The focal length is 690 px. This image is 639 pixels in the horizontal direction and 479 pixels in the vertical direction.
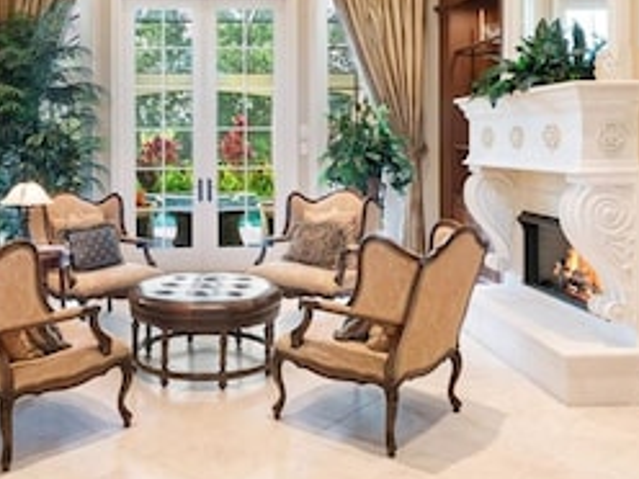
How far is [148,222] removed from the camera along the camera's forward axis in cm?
664

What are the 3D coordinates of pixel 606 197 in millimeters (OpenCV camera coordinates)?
(1470, -261, 3881)

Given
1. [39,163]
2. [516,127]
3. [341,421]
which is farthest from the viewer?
[39,163]

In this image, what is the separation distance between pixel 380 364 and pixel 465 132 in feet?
11.5

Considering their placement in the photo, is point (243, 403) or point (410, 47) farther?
point (410, 47)

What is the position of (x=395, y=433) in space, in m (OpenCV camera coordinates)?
(0.32, 0.88, 3.53)

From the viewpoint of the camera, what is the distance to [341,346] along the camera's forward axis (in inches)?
144

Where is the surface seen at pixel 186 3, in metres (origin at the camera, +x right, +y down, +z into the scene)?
(-1.31, -2.32, 6.40)

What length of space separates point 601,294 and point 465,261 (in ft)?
4.28

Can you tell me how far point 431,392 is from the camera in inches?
162

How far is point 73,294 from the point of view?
465 centimetres

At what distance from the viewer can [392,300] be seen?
11.6 ft

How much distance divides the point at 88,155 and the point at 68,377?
3399 millimetres

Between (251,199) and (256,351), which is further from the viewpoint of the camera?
(251,199)

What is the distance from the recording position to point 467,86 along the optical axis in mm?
6445

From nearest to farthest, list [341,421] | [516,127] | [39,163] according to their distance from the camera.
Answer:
[341,421], [516,127], [39,163]

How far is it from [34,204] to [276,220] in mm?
2600

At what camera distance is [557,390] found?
4.08 metres

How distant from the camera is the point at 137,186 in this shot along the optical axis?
6567 mm

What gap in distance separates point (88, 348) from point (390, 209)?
4.10 m

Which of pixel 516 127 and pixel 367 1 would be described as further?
pixel 367 1

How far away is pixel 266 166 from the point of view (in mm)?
6741

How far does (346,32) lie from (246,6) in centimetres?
101
